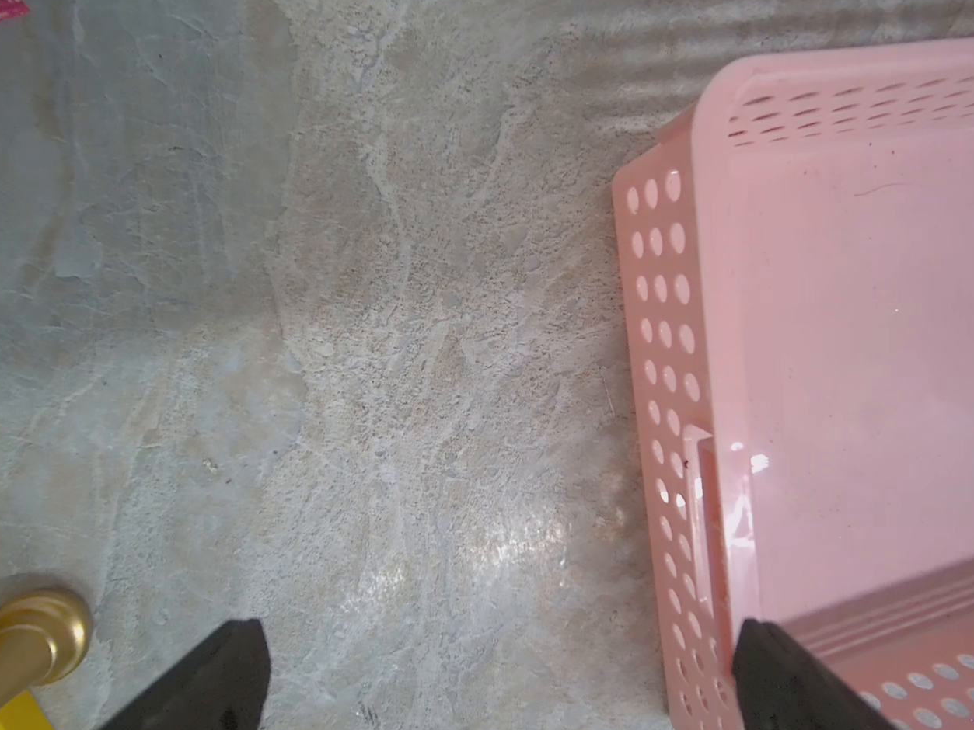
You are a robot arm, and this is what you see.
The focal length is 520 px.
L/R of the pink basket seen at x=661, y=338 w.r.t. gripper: right
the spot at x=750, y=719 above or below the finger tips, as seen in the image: below
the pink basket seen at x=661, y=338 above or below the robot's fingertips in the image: above
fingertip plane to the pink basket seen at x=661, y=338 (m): 0.10
